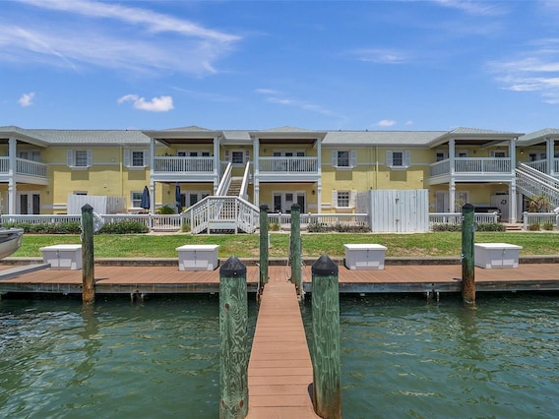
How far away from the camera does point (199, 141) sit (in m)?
25.8

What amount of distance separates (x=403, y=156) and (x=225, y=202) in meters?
15.1

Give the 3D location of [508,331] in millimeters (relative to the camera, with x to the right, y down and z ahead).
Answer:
(4850, 2596, 7970)

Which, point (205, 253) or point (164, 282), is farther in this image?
point (205, 253)

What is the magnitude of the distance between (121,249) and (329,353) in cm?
1320

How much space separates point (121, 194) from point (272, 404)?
25.5 m

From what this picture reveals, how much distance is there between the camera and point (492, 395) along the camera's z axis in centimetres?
554

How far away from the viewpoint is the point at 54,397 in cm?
564

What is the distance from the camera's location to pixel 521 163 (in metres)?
26.5

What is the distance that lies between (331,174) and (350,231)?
28.4 ft

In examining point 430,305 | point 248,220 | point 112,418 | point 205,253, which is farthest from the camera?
point 248,220

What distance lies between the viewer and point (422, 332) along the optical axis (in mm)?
7965

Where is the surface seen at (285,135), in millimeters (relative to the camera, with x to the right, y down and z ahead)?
(412, -4740, 24091)

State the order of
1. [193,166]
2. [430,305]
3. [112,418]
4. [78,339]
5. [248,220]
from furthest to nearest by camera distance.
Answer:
1. [193,166]
2. [248,220]
3. [430,305]
4. [78,339]
5. [112,418]

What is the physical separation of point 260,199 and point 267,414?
23464 mm

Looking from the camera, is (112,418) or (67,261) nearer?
(112,418)

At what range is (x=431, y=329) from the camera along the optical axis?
8115 millimetres

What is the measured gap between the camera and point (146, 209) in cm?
2532

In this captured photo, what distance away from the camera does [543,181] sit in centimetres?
2446

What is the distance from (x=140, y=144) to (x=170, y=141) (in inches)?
94.9

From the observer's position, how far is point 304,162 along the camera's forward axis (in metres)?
25.5

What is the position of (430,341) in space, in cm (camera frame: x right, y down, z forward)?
(300, 263, 748)

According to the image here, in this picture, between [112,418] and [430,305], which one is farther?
[430,305]
